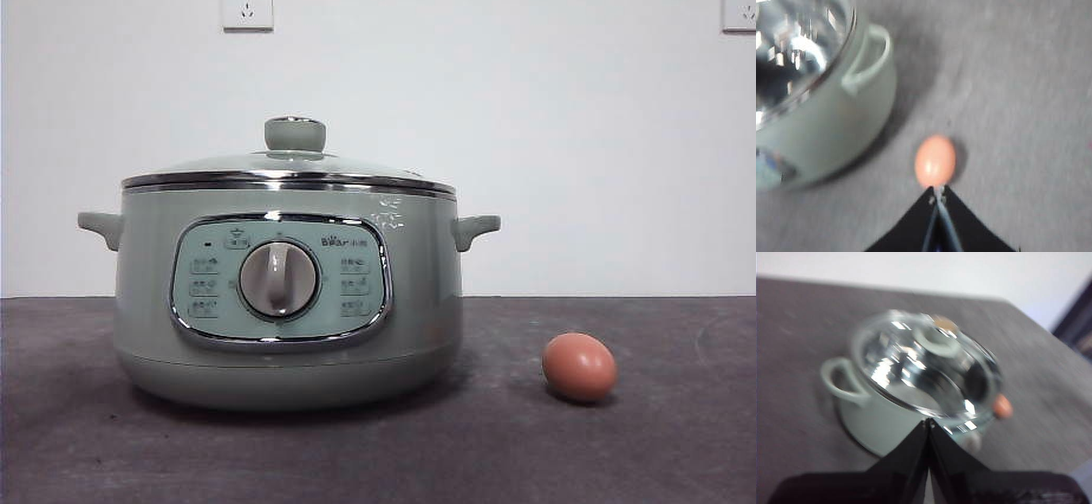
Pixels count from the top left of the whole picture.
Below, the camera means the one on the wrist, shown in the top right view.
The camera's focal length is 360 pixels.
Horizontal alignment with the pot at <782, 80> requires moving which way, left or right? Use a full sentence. To reach the pot at <782, 80>, the hand has to go left.
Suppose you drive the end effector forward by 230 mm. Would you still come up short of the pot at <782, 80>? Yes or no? Yes.
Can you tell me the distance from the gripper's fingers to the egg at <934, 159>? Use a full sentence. The gap between the jaw tips and the egg at <934, 159> is about 9.1 in.
